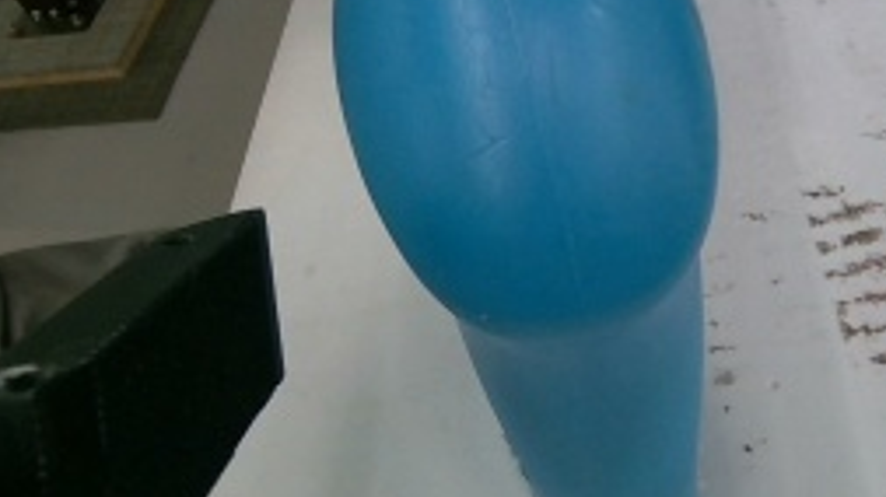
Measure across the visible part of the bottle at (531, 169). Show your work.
True span ≈ 4.7 cm
Opposite edges: (362, 174), (716, 164)
Apparent span = √((716 − 362)² + (174 − 164)²) = 354 px
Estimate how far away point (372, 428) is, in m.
0.244
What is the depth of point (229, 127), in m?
1.296
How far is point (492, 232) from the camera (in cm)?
9.4
